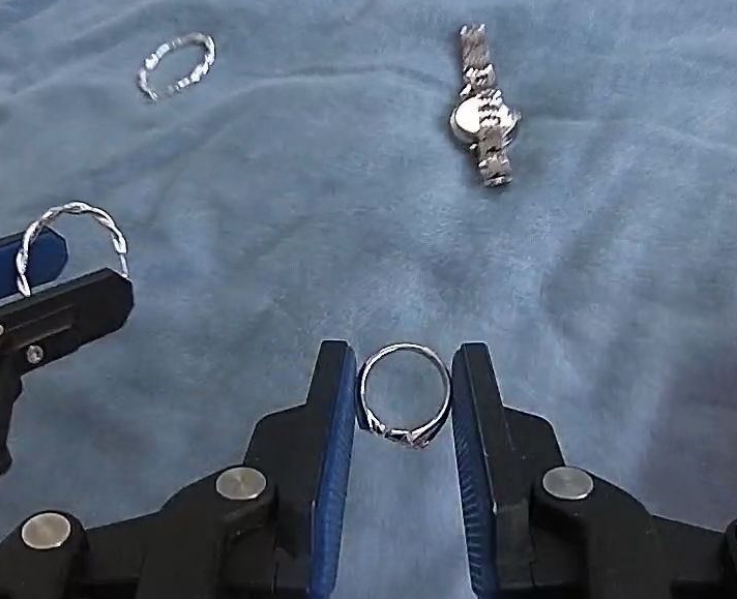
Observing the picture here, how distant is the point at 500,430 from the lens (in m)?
0.096

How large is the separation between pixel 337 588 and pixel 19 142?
266 millimetres

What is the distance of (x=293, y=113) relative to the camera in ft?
0.775

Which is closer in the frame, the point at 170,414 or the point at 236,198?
the point at 170,414

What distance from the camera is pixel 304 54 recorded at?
0.250 metres

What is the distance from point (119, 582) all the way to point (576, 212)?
161 millimetres

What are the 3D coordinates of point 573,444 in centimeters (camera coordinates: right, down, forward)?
(5.3, 3.9, 15.8)

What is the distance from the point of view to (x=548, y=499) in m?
0.080

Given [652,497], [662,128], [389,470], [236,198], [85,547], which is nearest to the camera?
[85,547]

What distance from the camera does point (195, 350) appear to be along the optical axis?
0.206 metres

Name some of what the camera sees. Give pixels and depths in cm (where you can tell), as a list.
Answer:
- small silver ring (404, 395)
- silver watch (483, 116): 21.1 cm

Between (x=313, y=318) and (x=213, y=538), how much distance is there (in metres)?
0.125

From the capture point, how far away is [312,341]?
0.634 feet

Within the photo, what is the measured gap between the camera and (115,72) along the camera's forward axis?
0.937 feet

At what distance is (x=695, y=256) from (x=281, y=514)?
0.144 m

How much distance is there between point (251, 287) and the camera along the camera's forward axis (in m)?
0.208

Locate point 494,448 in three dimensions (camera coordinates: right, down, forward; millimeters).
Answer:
(18, 23, 92)

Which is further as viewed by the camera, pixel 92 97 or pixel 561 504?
pixel 92 97
